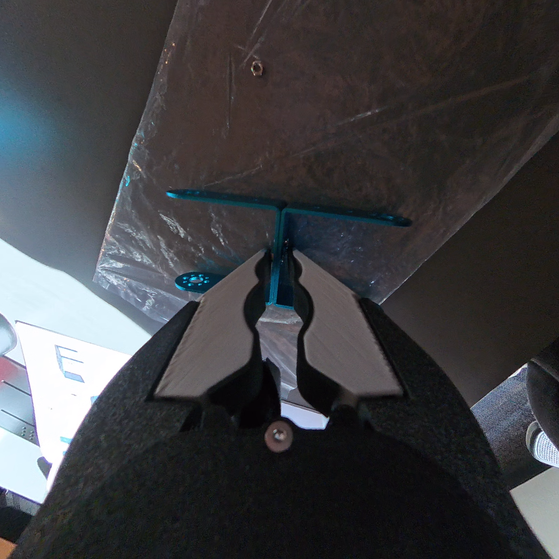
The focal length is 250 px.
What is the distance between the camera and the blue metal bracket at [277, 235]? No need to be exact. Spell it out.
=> one hundred forty-one millimetres
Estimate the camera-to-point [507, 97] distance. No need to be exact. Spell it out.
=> one hundred seven millimetres
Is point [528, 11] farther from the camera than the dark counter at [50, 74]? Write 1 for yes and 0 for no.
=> 0
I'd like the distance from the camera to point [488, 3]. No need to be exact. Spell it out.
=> ninety-six millimetres
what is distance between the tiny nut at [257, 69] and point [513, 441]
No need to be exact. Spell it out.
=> one thousand seven hundred four millimetres
